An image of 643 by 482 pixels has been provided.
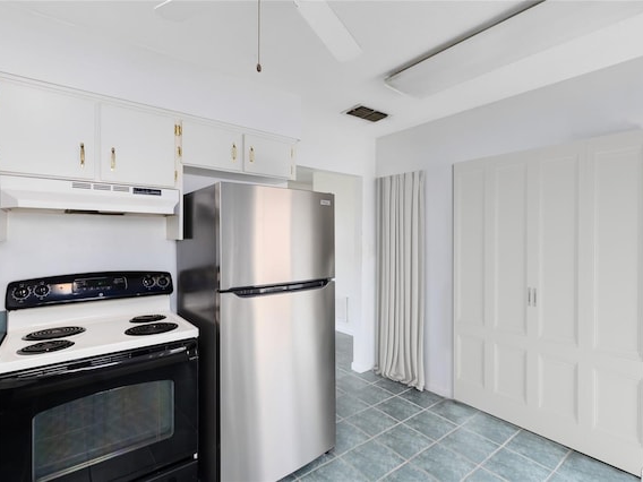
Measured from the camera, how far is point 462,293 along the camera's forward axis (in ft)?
10.0

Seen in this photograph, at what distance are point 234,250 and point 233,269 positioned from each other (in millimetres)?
108

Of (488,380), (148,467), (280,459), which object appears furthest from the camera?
(488,380)

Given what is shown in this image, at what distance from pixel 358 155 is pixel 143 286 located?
8.14 ft

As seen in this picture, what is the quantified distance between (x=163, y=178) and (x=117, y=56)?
2.36 feet

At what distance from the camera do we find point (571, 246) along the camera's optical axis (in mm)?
2378

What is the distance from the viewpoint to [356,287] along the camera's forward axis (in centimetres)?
395

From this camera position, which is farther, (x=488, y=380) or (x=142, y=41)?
(x=488, y=380)

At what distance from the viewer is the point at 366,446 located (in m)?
2.49

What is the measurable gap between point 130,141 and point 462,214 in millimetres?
2586

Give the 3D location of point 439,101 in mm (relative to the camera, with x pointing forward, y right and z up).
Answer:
(2877, 1001, 1179)

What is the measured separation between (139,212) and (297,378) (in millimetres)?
1381

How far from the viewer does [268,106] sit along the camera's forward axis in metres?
2.63

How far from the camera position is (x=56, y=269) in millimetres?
2103

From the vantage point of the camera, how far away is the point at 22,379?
148cm

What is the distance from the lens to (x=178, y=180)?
7.25 feet

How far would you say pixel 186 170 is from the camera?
8.04ft

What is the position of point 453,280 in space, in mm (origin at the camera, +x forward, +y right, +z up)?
(3137, 1218, -359)

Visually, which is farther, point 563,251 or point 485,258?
point 485,258

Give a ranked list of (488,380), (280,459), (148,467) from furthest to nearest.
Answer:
(488,380) > (280,459) > (148,467)

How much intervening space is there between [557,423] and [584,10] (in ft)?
8.50

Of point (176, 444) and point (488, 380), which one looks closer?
point (176, 444)

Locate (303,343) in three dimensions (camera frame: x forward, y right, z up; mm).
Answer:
(2217, -108, -652)
